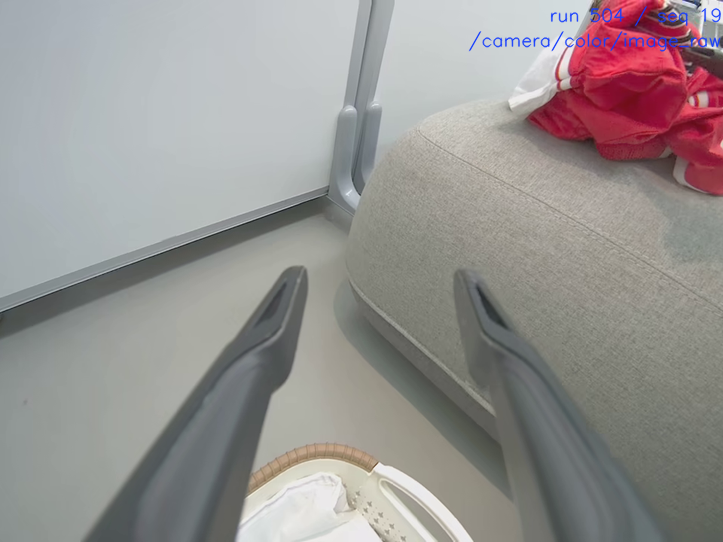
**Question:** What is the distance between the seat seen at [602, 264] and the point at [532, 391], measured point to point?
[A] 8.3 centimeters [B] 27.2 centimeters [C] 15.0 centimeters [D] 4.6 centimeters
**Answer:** B

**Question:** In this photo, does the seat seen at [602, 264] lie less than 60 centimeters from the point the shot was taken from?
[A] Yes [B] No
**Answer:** A

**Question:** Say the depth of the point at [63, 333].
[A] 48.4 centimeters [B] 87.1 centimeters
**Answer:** A

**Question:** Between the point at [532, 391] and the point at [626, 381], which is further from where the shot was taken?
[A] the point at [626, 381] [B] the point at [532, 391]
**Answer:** A

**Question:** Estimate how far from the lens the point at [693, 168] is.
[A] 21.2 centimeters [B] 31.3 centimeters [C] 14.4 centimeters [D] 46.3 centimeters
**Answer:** B

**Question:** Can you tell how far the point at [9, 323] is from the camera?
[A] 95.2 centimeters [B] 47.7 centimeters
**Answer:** B

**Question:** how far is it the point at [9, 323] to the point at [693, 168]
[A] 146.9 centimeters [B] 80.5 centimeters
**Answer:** B

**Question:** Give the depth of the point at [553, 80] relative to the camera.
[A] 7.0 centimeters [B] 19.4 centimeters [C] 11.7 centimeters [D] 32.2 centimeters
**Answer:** D

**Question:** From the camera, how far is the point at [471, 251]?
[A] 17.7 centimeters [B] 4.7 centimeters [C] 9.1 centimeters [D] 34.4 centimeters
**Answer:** D

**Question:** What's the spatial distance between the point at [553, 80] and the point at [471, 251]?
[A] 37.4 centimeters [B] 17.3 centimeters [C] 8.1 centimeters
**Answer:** B

